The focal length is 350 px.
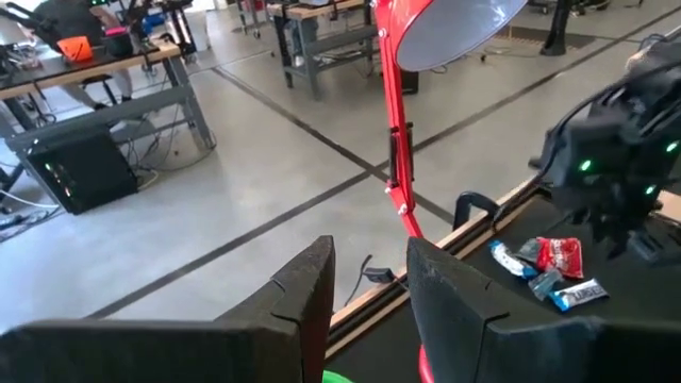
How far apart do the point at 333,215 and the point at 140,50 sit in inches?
79.06

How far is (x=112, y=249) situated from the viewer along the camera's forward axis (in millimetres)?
2129

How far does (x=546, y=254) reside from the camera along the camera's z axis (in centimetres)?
61.6

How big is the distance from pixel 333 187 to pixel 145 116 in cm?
196.1

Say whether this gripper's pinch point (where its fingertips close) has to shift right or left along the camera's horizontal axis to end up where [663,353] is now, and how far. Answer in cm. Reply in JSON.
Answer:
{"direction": "right", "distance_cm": 2.3}

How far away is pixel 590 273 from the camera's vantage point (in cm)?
58.4

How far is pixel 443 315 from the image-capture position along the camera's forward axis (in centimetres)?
7.7

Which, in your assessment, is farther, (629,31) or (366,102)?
(629,31)

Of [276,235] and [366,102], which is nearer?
[276,235]

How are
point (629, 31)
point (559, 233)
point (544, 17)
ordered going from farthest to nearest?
1. point (544, 17)
2. point (629, 31)
3. point (559, 233)

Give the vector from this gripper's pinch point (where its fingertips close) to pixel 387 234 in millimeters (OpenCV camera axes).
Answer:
(244, 209, 1836)

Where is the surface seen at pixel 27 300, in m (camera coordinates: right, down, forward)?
(-1.733, 0.585, 1.872)

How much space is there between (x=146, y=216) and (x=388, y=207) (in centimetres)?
166.0

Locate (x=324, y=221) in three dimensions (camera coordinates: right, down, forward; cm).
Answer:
(-11.3, 16.8, 209.9)

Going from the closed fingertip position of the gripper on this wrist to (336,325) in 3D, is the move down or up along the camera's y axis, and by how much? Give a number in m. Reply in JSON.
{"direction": "down", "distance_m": 0.193}

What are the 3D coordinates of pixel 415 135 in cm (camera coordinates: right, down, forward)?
(59.3, -47.6, 280.5)

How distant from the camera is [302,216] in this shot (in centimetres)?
216.1

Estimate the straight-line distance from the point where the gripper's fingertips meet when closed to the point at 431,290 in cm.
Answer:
2.9

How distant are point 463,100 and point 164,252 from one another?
9.121 ft

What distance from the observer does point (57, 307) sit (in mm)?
1805

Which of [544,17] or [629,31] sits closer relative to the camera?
[629,31]

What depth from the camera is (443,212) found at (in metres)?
2.034

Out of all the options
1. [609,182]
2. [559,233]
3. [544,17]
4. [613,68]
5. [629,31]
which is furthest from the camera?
[544,17]

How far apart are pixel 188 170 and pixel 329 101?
154.9 cm

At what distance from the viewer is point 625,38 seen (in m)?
4.019

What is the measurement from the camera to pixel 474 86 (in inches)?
135.18

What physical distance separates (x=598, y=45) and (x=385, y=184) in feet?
11.690
